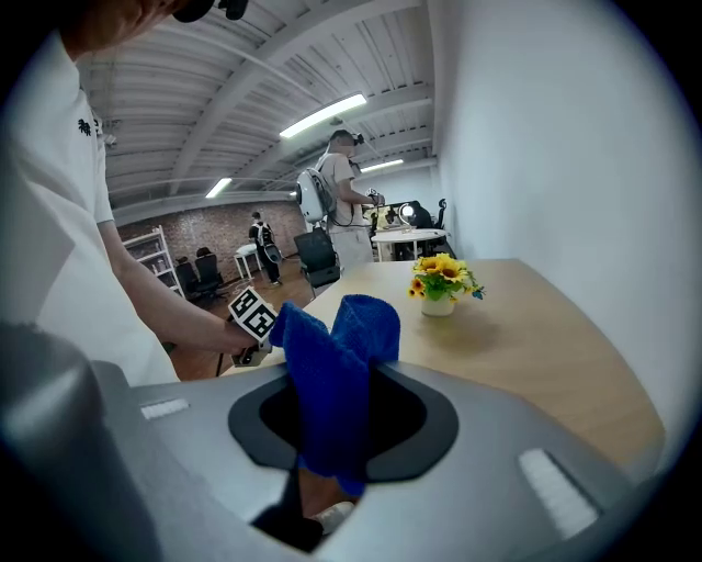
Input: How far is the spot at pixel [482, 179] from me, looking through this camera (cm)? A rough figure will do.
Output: ~103 cm
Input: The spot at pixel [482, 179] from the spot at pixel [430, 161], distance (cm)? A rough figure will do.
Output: ~357 cm
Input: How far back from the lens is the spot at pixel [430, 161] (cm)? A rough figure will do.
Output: ~364 cm
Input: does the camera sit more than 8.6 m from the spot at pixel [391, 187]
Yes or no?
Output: no
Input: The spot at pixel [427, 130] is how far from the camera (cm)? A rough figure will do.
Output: ~270 cm
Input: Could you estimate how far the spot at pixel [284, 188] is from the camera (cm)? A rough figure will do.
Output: ~494 cm
